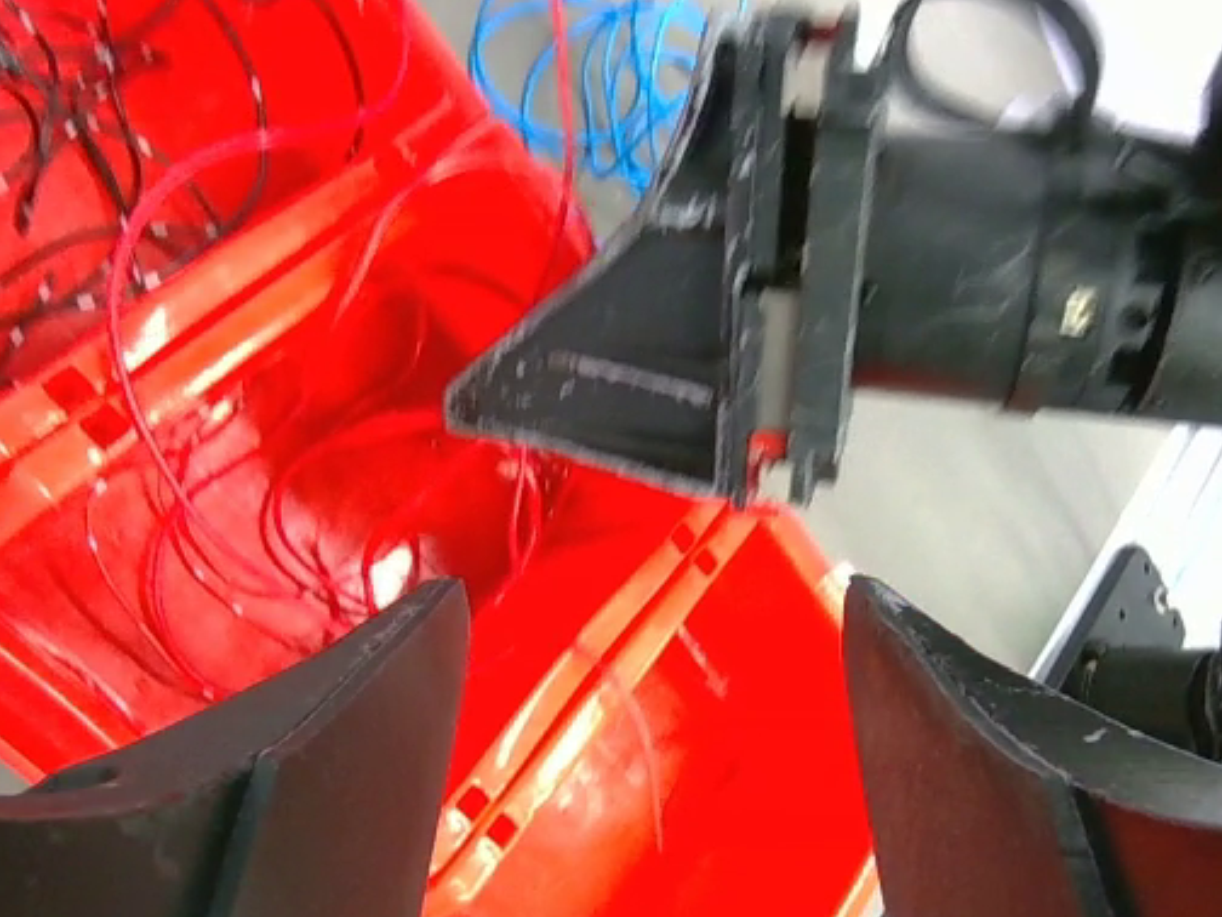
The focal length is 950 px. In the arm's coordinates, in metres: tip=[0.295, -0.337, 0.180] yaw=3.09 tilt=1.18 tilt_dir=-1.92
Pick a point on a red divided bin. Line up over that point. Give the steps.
Red divided bin: pixel (655, 889)
Going straight down, the gripper lands at: (342, 642)
Offset right in the image ≈ 0.113 m
Offset up in the image ≈ -0.080 m
Image right, in the arm's axes = (cos(yaw), sin(yaw)) = (cos(3.09), sin(3.09)) = (-0.999, 0.052)
Image up, in the arm's axes = (-sin(yaw), cos(yaw)) = (-0.052, -0.999)
Move = offset right * image right + offset up * image up = 0.113 * (-0.999, 0.052) + (-0.080) * (-0.052, -0.999) = (-0.109, 0.086) m
Target = tip + move = (0.295, -0.337) + (-0.109, 0.086) = (0.186, -0.251) m
Length of the move = sqrt((-0.109)^2 + 0.086^2) = 0.139 m
Lined up already (within 0.02 m)? 0.139 >= 0.02, so no
